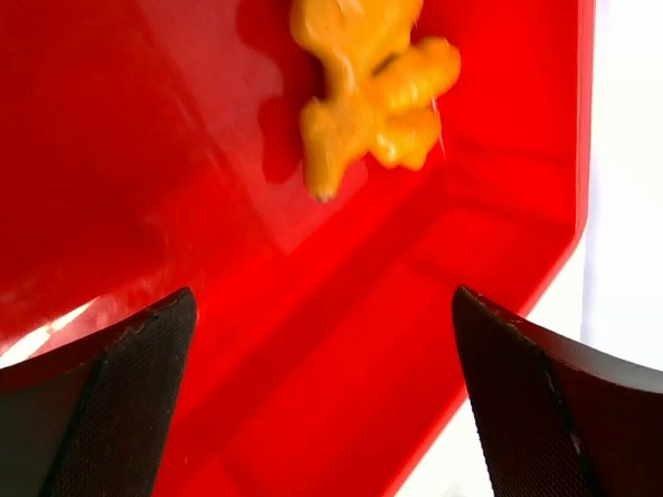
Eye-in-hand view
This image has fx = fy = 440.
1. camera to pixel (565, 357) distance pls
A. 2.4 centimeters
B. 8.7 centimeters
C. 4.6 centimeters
B.
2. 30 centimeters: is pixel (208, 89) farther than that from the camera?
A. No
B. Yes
A.
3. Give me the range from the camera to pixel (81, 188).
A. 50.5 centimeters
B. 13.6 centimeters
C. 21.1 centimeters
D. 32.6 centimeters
B.
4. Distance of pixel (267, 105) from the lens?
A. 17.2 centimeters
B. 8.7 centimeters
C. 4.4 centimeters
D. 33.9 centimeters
A.
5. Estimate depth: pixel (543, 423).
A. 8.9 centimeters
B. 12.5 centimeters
A.
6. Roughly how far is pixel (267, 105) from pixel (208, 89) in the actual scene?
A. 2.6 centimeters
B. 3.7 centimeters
A.
